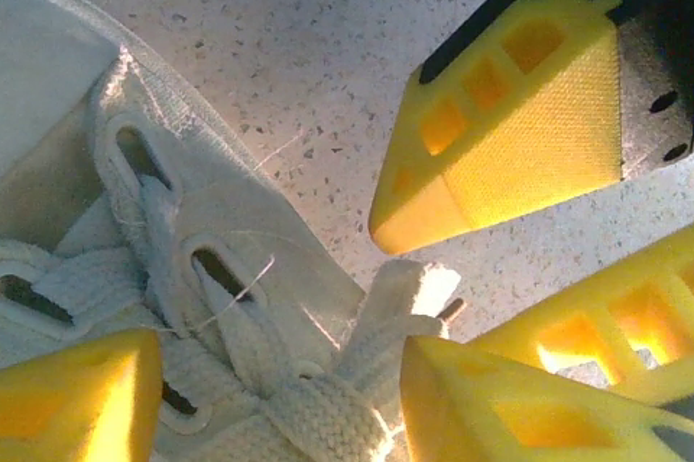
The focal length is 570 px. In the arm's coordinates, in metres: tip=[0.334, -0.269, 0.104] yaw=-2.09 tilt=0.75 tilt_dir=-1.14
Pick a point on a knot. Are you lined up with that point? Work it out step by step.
Knot: at (320, 412)
Going straight down, the gripper lands at: (230, 340)
Offset right in the image ≈ 0.011 m
Offset up in the image ≈ -0.011 m
Image right, in the arm's axes = (cos(yaw), sin(yaw)) = (cos(-2.09), sin(-2.09)) = (-0.496, -0.868)
Image up, in the arm's axes = (-sin(yaw), cos(yaw)) = (0.868, -0.496)
Move = offset right × image right + offset up × image up = 0.011 × (-0.496, -0.868) + (-0.011) × (0.868, -0.496) = (-0.015, -0.004) m
New position = tip + move = (0.334, -0.269) + (-0.015, -0.004) = (0.319, -0.273) m
Distance to move = √((-0.015)² + (-0.004)²) = 0.016 m
Lined up (within 0.02 m)? 0.016 < 0.02, so yes
